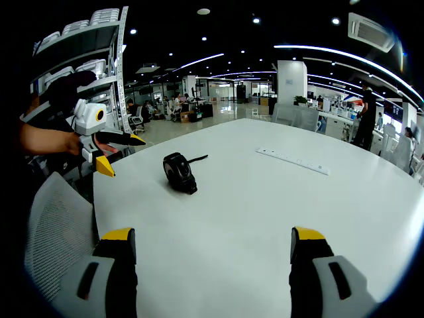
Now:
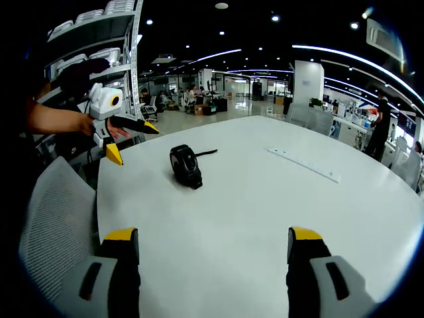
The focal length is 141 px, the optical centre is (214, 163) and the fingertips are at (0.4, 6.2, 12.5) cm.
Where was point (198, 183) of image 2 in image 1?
[193, 188]
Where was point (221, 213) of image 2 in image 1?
[218, 215]
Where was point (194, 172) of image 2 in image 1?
[188, 178]
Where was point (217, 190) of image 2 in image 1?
[212, 194]
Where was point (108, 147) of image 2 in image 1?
[98, 160]
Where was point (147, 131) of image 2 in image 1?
[134, 143]
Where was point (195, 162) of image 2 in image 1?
[188, 169]
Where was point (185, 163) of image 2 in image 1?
[179, 170]
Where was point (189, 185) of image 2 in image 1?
[184, 191]
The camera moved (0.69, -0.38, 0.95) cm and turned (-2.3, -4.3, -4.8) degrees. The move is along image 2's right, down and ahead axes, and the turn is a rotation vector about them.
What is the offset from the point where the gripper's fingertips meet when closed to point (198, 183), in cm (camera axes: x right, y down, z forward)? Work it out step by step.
Match in image 1: (193, 188)
Lens distortion: small
Without the rotation = (193, 188) rotated by (2.3, 4.3, 4.8) degrees = (202, 181)
Shift in x = 202 - 198 = 4 px, too small to triangulate
Estimated depth: about 32.4 cm
Right of the camera = (x - centre x) * depth / focal length = (198 - 214) * 32.4 / 141 = -3.7 cm
Down from the camera = (y - centre y) * depth / focal length = (183 - 163) * 32.4 / 141 = 4.6 cm
From the fingertips = (right, down, depth) - fingertips = (-3.7, 4.6, 32.4) - (0.4, 6.2, 12.5) = (-4.1, -1.6, 19.9) cm
Is that point where the fingertips would close? no
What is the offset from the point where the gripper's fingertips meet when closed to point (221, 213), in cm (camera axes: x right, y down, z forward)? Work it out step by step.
Match in image 1: (218, 215)
Lens distortion: small
Without the rotation = (218, 215) rotated by (2.3, 4.3, 4.8) degrees = (224, 209)
Shift in y = 209 - 213 = -4 px, too small to triangulate
Estimated depth: about 25.9 cm
Right of the camera: about 1.3 cm
Down from the camera: about 9.6 cm
From the fingertips = (right, down, depth) - fingertips = (1.3, 9.6, 25.9) - (0.4, 6.2, 12.5) = (0.9, 3.4, 13.4) cm
Is that point where the fingertips would close? no
